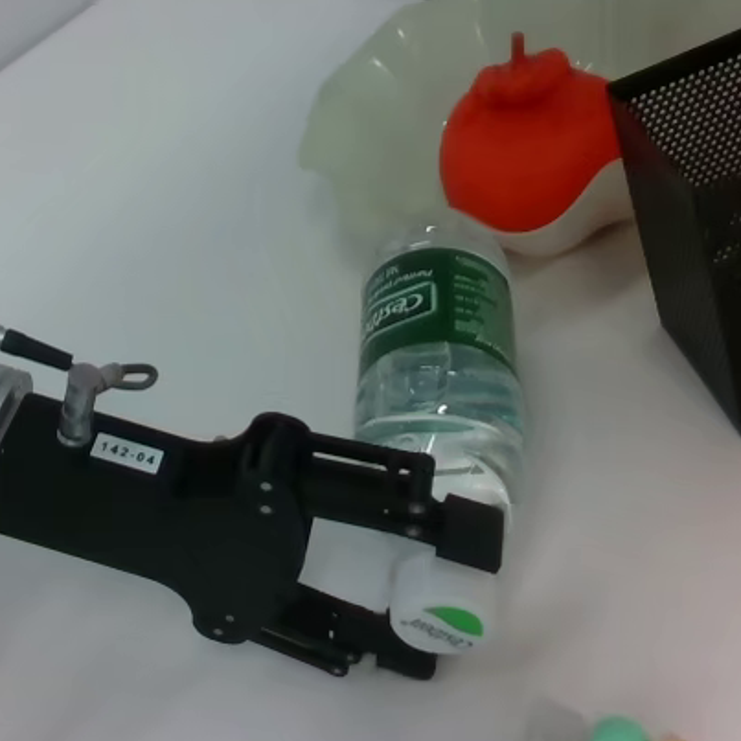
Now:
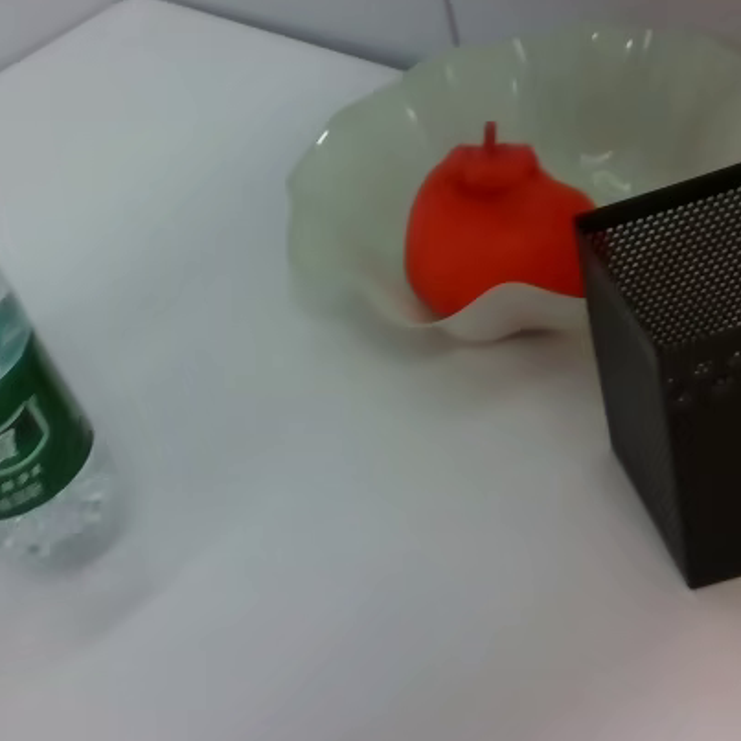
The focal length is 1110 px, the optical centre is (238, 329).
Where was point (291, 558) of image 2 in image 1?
hidden
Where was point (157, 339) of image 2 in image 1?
[207, 274]
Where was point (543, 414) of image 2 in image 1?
[590, 301]
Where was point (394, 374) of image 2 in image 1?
hidden
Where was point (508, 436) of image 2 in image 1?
[557, 324]
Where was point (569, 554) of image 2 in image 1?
[625, 424]
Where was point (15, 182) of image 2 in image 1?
[57, 147]
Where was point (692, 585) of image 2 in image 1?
out of view
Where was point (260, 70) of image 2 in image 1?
[287, 17]
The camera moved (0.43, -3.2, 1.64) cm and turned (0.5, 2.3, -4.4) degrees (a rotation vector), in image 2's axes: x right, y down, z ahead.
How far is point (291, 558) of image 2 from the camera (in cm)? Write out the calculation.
In image 1: hidden, so can't triangulate
Depth ≈ 44.1 cm
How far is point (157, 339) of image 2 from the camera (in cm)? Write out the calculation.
In image 1: (207, 274)
Lens distortion: small
Without the rotation = (207, 274) rotated by (-0.5, -2.3, 4.4) degrees = (166, 280)
Disparity in y = 280 - 339 = -59 px
Pixels from centre = 280 - 329 = -49 px
Depth = (focal length * move down - pixels from centre * move ahead) / disparity = (1110 * (-3.2) - (-49) * 1.64) / (-59) = (-3552 - (-80.36)) / (-59) = -3471.64 / (-59) = 58.8 cm
